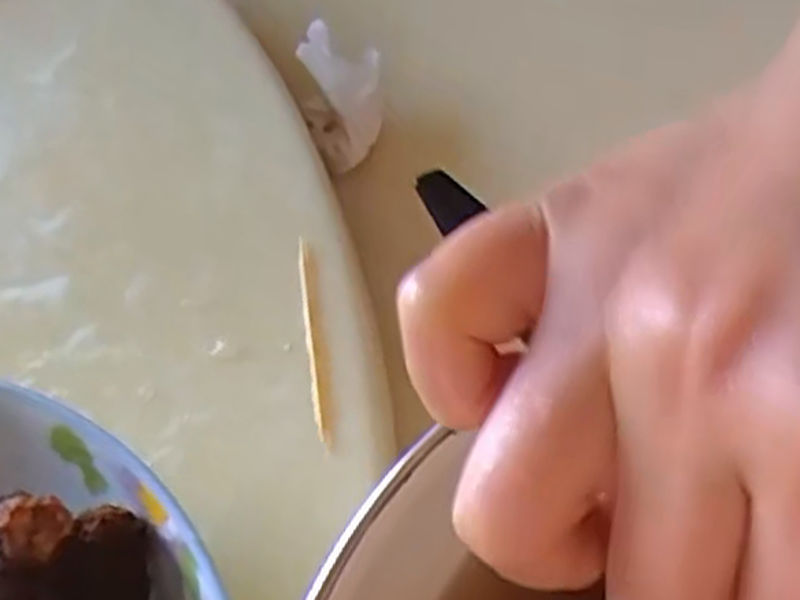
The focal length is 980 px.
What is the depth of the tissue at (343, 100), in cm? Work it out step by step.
Edges: (323, 20), (331, 171)
True span ≈ 4.9 cm
Span in the image = √((331 - 323)² + (171 - 20)²) = 151 px
Distance from the camera = focal length × true span / span in the image = 980 × 4.9 / 151 = 31.8 cm
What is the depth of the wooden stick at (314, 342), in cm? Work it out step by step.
Edges: (304, 240), (325, 444)
True span ≈ 5.3 cm
Span in the image = √((325 - 304)² + (444 - 240)²) = 205 px
Distance from the camera = focal length × true span / span in the image = 980 × 5.3 / 205 = 25.3 cm
